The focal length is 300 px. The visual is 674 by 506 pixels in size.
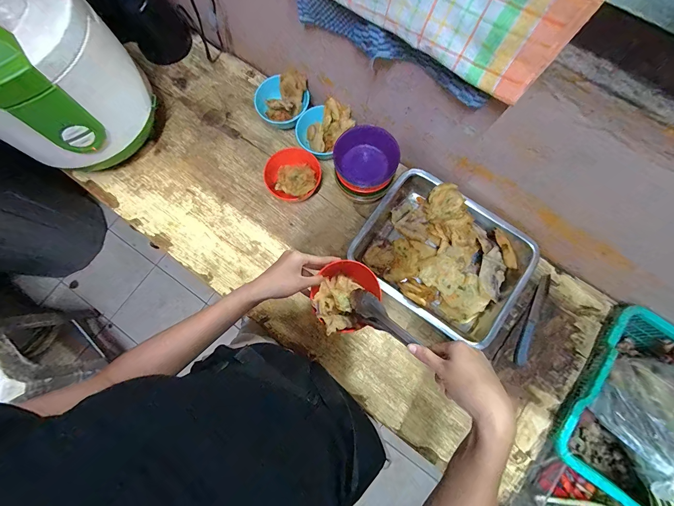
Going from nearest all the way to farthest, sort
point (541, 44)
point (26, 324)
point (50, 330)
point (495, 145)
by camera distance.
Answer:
point (541, 44), point (495, 145), point (26, 324), point (50, 330)

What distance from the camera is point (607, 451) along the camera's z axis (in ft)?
1.836

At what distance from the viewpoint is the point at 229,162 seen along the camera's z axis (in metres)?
0.650

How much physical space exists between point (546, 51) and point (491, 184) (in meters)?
0.239

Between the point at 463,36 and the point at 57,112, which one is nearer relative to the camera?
the point at 463,36

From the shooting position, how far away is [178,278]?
1371mm

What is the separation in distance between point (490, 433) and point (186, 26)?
96.8cm

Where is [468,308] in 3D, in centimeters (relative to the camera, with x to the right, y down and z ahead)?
(24.6, 10.4, 56.8)

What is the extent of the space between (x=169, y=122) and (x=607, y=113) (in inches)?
29.57

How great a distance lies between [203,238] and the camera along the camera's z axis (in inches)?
23.99

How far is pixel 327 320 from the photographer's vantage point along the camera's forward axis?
1.500ft

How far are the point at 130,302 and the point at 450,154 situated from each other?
54.42 inches

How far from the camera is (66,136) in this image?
1.610 ft

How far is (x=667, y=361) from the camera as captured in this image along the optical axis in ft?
1.763

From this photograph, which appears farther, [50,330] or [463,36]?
[50,330]

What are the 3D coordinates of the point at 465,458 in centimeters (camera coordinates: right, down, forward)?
(12.7, 20.2, 29.8)

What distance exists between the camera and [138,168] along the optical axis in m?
0.642

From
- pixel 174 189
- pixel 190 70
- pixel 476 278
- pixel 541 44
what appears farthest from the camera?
pixel 190 70

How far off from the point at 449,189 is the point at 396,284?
0.206 m

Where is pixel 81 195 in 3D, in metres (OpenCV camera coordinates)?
(-0.956, -0.213, 1.133)

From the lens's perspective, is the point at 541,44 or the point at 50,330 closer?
the point at 541,44

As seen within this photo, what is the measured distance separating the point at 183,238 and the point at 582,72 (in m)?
0.654

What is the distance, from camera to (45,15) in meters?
0.422
